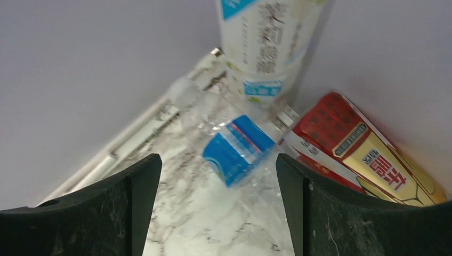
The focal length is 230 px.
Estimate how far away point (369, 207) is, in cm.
6.2
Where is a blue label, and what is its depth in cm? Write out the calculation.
Position in the image: (237, 148)
Opposite edges: (215, 171), (258, 128)
Size in the image = sqrt((258 - 215)^2 + (171 - 128)^2) = 61 px
Actual size ≈ 5.4 cm
Depth = focal length * actual size / size in the image = 230 * 5.4 / 61 = 20.4 cm
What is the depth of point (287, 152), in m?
0.22
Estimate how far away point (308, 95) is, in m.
0.24
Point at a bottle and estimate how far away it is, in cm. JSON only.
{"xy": [223, 134], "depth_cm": 20.1}
